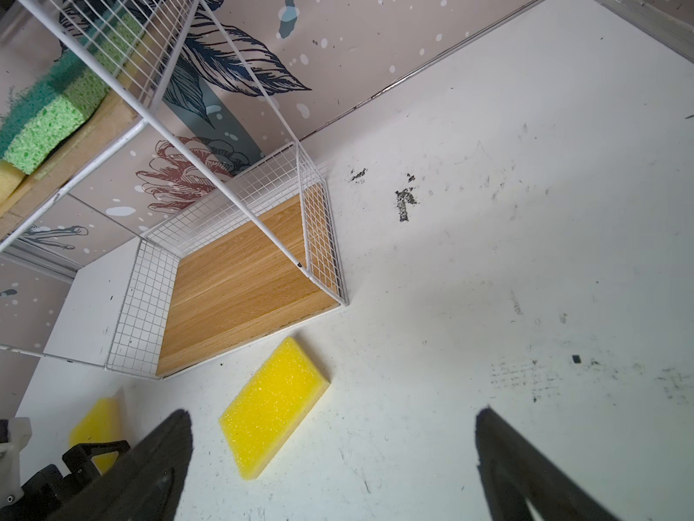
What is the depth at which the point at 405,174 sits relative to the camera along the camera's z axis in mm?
381

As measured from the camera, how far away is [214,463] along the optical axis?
1.040 ft

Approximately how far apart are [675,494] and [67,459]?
0.520m

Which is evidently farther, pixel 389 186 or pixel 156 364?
pixel 156 364

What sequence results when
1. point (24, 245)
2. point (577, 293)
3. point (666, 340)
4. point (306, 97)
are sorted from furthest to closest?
1. point (24, 245)
2. point (306, 97)
3. point (577, 293)
4. point (666, 340)

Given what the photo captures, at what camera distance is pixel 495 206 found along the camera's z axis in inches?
12.14

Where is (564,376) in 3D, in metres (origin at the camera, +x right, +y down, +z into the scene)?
(0.161, 0.081, 0.227)

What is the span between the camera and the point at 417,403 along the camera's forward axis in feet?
0.853

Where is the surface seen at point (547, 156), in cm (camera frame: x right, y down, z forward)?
(20.4, -9.9, 30.8)

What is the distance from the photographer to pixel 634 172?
0.267 metres

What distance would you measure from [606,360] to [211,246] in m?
0.494

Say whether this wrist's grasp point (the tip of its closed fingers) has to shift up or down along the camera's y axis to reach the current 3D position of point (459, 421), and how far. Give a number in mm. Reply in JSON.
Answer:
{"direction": "down", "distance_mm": 72}

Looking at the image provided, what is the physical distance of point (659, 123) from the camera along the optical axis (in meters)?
0.276

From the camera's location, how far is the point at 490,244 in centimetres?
29.3

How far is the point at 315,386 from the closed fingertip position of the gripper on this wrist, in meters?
0.204

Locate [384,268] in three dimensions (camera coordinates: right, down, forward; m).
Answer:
(0.042, 0.008, 0.332)

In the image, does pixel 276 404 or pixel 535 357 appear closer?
pixel 535 357

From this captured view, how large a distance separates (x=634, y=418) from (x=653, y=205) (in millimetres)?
160

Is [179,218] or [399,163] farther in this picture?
[179,218]

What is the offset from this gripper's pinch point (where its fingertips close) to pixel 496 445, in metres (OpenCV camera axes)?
(0.047, -0.001, -0.010)

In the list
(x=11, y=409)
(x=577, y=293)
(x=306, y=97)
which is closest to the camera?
(x=577, y=293)

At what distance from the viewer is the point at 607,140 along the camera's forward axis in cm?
28.9

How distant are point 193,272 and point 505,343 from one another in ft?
1.456

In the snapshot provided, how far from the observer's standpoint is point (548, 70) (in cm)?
35.5

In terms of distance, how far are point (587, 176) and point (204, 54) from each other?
0.526 m

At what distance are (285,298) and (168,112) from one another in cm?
40.2

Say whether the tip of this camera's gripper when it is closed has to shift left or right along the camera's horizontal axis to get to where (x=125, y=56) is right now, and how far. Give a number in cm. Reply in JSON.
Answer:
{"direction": "left", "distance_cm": 11.2}
